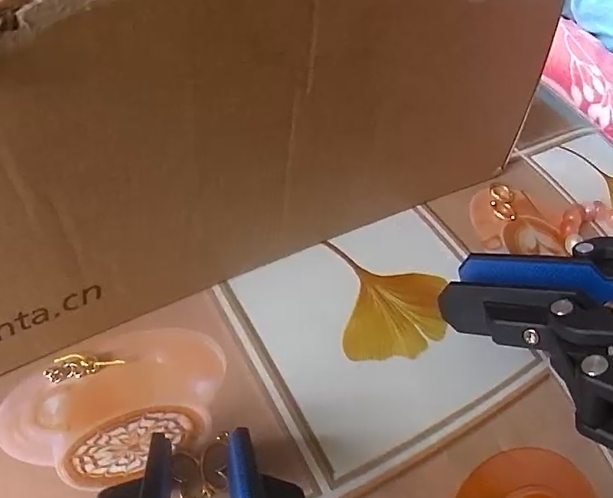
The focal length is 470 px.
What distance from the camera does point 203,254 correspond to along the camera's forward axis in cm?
14.8

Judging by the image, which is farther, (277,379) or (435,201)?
(435,201)

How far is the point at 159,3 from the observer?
84mm

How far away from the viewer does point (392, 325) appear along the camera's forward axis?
0.163 metres

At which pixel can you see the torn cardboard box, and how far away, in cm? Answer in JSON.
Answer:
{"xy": [116, 166], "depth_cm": 10.6}

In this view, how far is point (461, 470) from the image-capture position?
129mm

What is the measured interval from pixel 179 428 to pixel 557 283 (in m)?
0.130

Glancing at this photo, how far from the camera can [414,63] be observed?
0.143 meters

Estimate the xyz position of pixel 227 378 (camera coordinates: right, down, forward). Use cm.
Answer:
(-2.4, 4.0, 14.0)

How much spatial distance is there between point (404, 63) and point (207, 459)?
133mm

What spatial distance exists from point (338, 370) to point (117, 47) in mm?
112

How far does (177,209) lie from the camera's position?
0.128m

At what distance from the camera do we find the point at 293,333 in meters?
0.154

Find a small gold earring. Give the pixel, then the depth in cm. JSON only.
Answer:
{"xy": [194, 480], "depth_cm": 11.6}

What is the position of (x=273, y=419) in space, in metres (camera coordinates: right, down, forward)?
(-0.009, 0.050, 0.133)

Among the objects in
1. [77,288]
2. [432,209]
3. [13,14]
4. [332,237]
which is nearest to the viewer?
[13,14]

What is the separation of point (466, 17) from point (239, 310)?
0.423 ft

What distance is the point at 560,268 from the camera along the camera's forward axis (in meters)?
0.142

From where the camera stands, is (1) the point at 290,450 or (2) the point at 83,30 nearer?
(2) the point at 83,30
